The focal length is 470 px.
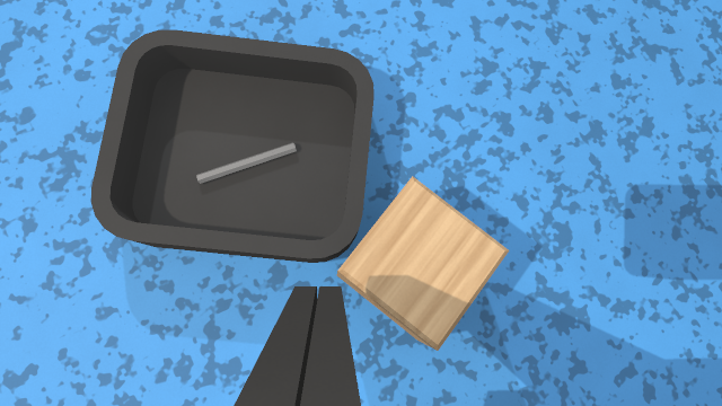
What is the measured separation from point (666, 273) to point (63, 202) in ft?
0.865

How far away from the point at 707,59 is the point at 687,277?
0.359 ft

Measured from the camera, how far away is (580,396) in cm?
19.5

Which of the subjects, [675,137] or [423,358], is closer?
[423,358]

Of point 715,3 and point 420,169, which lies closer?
point 420,169

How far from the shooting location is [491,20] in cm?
22.7

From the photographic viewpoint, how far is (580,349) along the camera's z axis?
0.654 ft

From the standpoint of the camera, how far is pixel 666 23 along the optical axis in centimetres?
23.3

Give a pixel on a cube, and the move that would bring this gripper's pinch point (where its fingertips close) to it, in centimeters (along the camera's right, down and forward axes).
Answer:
(422, 264), offset (3.2, -0.6, 3.1)

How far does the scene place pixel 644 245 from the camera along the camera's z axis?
0.210 meters

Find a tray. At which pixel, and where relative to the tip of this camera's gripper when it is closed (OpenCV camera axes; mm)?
[227, 120], offset (-48, -64, 78)

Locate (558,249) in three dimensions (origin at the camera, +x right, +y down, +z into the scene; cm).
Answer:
(8.8, 2.1, 20.7)

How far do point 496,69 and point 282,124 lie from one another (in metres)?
0.105

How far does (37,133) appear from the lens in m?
0.204

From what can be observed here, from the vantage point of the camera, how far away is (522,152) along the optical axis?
0.215 metres

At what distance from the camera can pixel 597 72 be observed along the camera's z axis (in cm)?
22.5

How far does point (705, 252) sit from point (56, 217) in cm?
28.4

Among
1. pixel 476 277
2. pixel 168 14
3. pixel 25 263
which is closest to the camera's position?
pixel 476 277

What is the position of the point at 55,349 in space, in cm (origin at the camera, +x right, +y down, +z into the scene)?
(-12.2, 5.8, 18.7)
